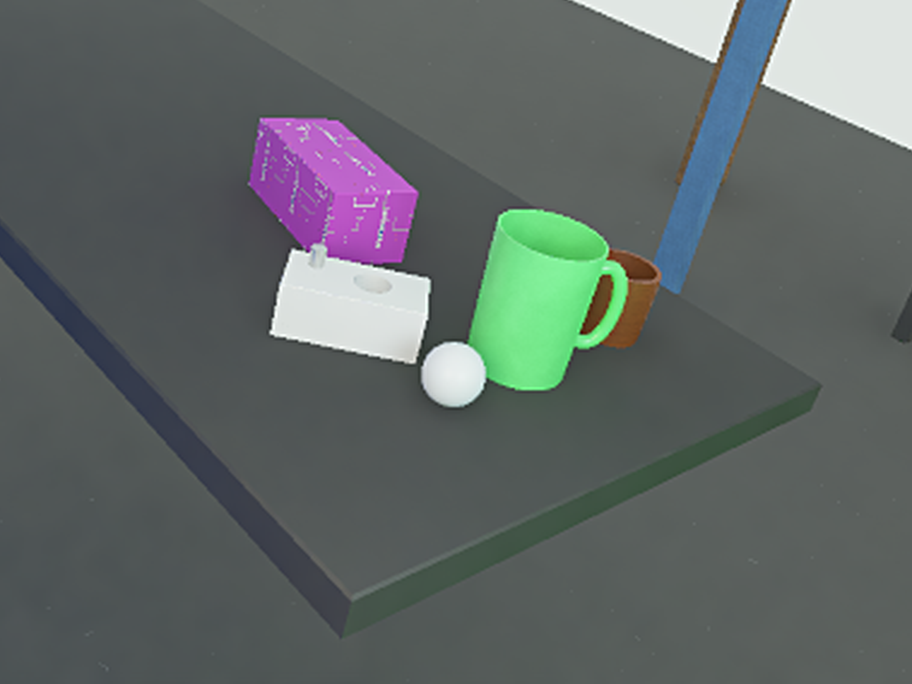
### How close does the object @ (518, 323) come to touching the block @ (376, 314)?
around 0.036 meters

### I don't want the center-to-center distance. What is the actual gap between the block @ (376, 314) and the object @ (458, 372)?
around 0.024 meters

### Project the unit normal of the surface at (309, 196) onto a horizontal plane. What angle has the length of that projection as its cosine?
around 0°

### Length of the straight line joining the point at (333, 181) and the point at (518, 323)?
around 0.207 meters

